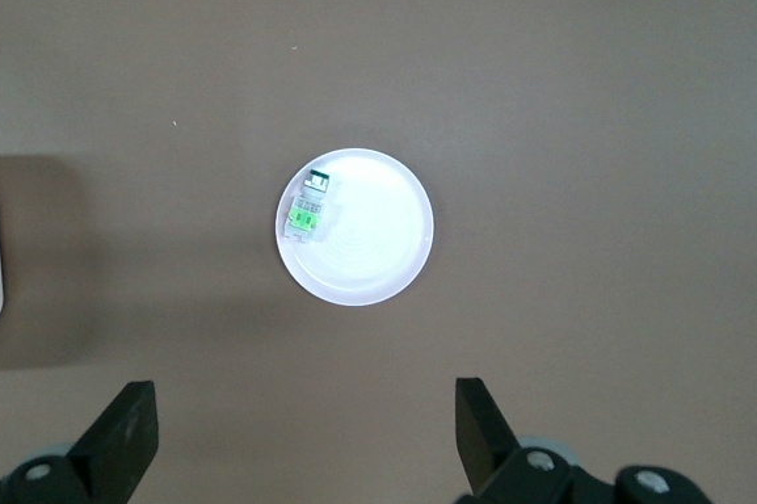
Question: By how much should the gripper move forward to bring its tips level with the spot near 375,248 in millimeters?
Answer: 442 mm

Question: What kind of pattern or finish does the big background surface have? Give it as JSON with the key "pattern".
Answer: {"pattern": "plain, with no printed design"}

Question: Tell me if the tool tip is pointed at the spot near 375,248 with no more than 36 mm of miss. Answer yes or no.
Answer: no

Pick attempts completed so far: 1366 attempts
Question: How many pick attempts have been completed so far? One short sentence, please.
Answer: So far, 1366 attempts have been completed.

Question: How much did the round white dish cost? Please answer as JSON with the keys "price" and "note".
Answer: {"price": null, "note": "The price can't be told from the photo."}

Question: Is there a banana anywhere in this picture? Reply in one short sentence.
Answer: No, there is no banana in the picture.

